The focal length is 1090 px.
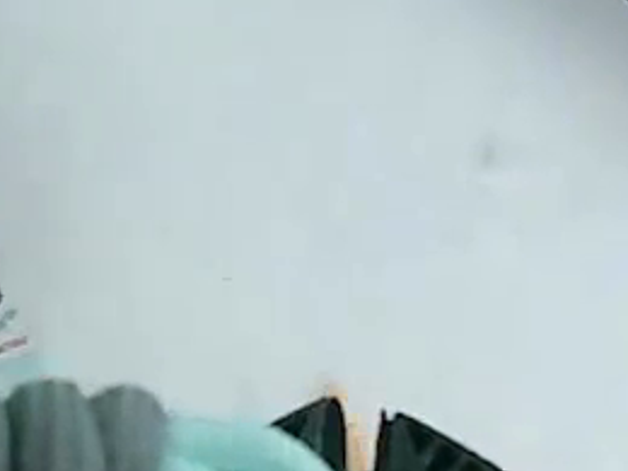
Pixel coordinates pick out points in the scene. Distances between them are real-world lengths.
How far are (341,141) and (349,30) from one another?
0.152 ft

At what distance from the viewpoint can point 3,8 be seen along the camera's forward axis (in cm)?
36.1

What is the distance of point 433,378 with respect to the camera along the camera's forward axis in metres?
0.35

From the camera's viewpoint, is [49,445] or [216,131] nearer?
[49,445]

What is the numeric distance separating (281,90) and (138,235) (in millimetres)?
74

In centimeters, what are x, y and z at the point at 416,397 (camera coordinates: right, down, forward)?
(3.2, 5.1, 34.2)

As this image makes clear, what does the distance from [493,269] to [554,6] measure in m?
0.12

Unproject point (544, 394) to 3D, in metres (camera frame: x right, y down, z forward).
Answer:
(0.076, 0.053, 0.354)

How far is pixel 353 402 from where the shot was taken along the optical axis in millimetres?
336

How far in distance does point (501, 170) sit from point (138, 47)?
132mm

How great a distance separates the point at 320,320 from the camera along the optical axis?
0.34 m

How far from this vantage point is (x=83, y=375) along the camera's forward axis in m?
0.32

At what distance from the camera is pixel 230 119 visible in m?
0.37

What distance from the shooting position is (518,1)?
16.55 inches

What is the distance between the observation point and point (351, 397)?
33.7cm

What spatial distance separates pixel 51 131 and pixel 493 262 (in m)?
0.15

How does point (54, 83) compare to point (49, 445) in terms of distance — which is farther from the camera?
point (54, 83)

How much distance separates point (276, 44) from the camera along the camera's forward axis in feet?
1.26

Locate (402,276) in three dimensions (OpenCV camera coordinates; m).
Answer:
(0.029, 0.014, 0.358)

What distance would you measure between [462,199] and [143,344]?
0.401ft
